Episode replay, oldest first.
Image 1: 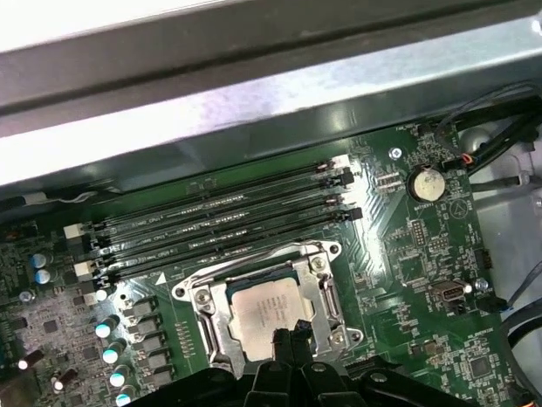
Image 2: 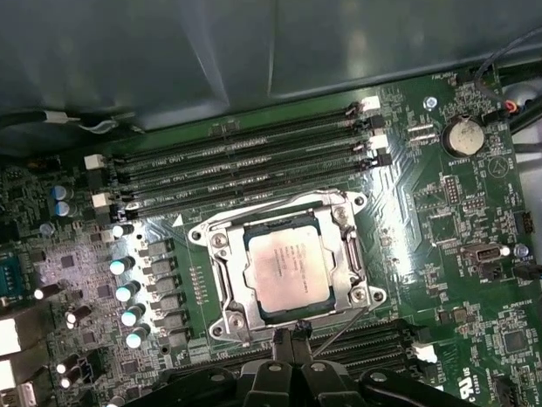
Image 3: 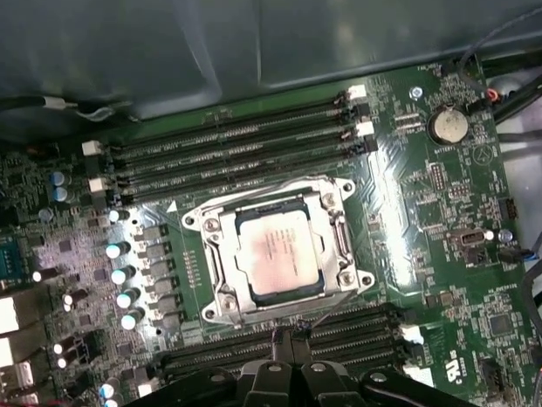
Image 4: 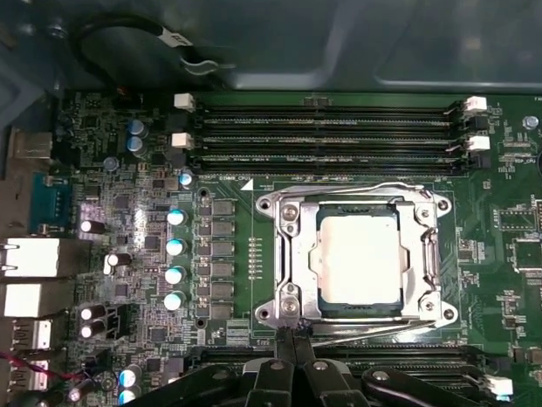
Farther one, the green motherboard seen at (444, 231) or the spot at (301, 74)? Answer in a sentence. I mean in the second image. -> Of the pair the green motherboard seen at (444, 231) and the spot at (301, 74), the one farther out is the green motherboard seen at (444, 231).
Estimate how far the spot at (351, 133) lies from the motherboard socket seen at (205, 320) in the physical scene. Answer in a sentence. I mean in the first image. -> The estimated distance from the spot at (351, 133) to the motherboard socket seen at (205, 320) is 5.5 inches.
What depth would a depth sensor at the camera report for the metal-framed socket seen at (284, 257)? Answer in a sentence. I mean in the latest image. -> The camera is separated from the metal-framed socket seen at (284, 257) by 7.0 inches.
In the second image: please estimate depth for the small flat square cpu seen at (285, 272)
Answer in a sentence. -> The small flat square cpu seen at (285, 272) sits 7.5 inches from the camera.
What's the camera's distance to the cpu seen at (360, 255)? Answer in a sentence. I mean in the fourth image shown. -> The distance from the camera to the cpu seen at (360, 255) is 6.8 inches.
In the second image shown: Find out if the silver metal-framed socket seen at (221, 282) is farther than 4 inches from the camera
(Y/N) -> Y
